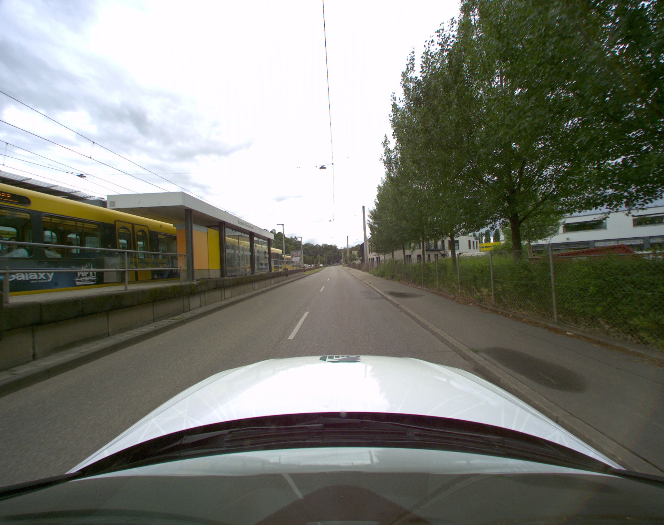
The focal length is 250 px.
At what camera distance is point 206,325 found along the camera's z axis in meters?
6.33

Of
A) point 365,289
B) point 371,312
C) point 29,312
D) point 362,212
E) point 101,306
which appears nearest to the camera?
point 29,312

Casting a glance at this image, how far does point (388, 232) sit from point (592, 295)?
51.8ft

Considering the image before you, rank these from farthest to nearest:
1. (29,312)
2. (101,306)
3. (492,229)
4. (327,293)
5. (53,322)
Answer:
1. (327,293)
2. (492,229)
3. (101,306)
4. (53,322)
5. (29,312)

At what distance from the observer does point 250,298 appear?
11295 mm

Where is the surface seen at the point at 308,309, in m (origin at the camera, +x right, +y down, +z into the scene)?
(-0.94, 1.60, 8.39)

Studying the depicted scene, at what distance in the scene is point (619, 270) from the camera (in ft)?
12.7

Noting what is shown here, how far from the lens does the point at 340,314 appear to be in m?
7.30

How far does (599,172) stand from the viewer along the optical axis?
4.28 meters

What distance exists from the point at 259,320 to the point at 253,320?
0.16 m

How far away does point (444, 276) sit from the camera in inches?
432

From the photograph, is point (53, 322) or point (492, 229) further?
point (492, 229)

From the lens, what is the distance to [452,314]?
6.46m

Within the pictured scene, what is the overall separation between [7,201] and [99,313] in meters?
3.56

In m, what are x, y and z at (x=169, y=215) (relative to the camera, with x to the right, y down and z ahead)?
(-5.99, -1.60, 8.90)

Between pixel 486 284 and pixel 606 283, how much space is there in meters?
3.45

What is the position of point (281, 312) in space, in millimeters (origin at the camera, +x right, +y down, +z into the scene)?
(-1711, 1588, 7720)

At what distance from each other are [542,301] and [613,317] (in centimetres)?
156

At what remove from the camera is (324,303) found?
938cm

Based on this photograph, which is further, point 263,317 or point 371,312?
point 371,312

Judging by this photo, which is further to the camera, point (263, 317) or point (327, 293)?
point (327, 293)

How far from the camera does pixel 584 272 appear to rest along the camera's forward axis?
4.40m

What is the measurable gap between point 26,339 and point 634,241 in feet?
174
